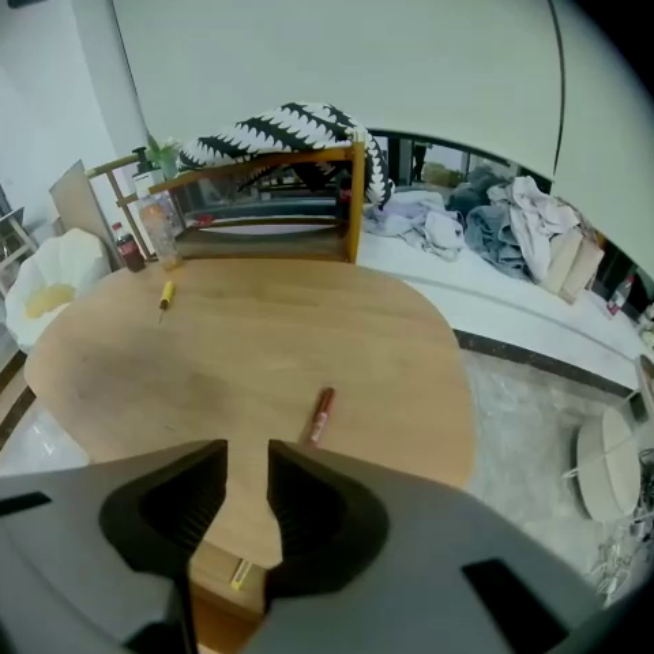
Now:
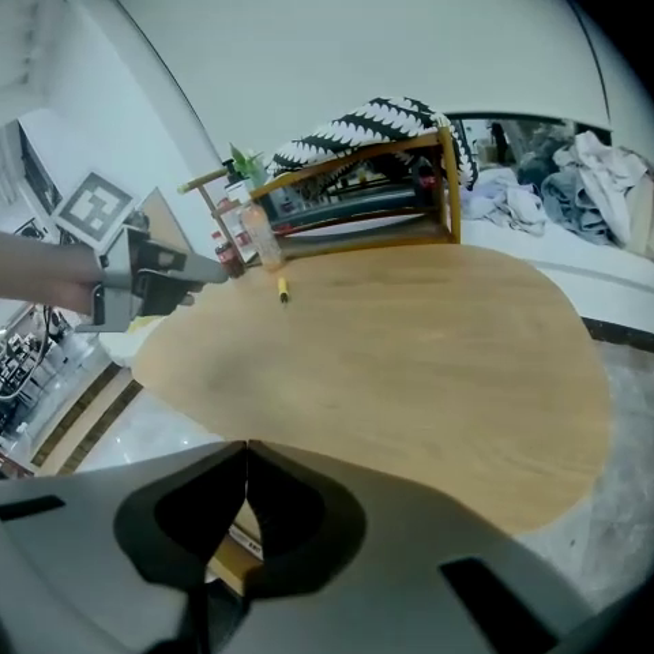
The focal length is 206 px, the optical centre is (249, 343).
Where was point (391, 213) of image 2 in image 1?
[307, 220]
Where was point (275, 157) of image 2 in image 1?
[180, 153]
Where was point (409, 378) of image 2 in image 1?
[243, 407]
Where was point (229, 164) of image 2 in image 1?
[140, 151]
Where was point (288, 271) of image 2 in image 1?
[182, 273]
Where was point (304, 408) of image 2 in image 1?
[148, 426]
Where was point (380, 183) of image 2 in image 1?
[308, 187]
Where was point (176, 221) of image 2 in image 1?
[96, 199]
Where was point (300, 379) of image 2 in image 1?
[151, 397]
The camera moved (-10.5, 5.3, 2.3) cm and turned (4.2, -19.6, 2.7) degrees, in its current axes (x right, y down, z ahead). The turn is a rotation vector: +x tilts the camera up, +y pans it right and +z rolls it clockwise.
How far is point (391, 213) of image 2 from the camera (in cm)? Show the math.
Match in image 1: (307, 220)
Lens distortion: too large to triangulate
Depth by eye ≈ 55.3 cm
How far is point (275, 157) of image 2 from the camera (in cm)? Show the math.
Match in image 1: (180, 153)
Lens distortion: too large to triangulate
Depth by eye ≈ 40.6 cm
